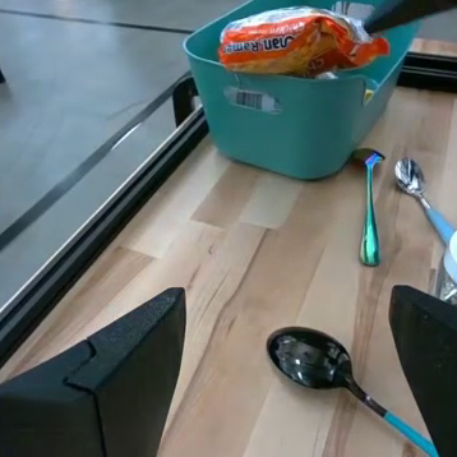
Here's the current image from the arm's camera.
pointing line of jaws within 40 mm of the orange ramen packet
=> No
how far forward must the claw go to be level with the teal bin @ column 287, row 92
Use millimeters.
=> 273 mm from the fingertips.
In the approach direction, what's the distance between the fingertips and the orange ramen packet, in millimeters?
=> 240 mm forward.
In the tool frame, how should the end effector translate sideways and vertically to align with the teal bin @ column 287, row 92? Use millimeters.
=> Move 19 mm right and 46 mm up.
